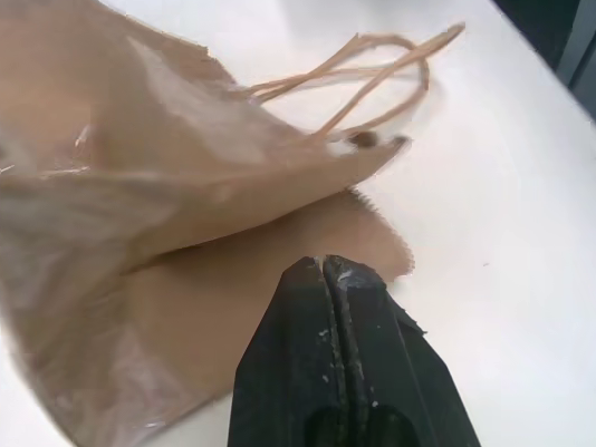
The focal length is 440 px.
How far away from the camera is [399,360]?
6.3cm

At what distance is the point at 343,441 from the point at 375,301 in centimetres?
2.3

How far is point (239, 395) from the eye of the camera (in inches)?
2.42

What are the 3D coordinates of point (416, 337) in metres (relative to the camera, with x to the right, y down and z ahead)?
(0.019, 0.018, 0.070)

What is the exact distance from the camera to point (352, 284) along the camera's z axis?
7.7 centimetres

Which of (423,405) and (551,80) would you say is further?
(551,80)

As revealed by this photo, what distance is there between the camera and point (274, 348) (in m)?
0.067

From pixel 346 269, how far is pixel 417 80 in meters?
0.173

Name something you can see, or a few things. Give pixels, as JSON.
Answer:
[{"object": "bag", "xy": [96, 183]}]

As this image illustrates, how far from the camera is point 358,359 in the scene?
62 millimetres

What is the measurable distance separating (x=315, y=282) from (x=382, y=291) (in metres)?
0.012

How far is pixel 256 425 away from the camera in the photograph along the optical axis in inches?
2.22

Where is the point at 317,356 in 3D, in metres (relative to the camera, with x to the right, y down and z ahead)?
(0.003, 0.019, 0.062)

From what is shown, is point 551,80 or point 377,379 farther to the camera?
point 551,80

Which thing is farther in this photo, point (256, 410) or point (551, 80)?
point (551, 80)

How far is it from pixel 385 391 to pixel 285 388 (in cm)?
1.3

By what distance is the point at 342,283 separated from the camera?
0.077 m

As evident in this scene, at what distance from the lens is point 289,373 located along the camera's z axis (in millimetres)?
60
